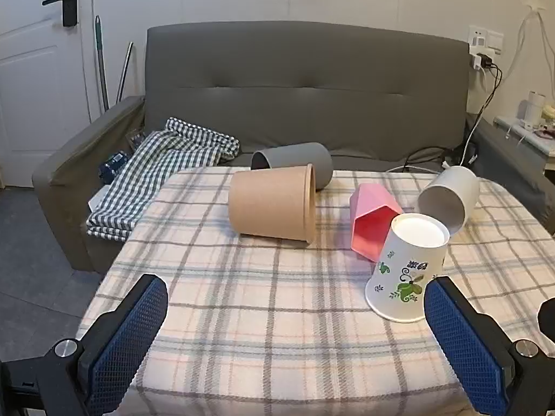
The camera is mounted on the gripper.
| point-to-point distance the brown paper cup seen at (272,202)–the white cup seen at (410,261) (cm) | 15.1 |
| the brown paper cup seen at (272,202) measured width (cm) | 9.1 |
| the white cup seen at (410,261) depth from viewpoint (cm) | 25.2 |
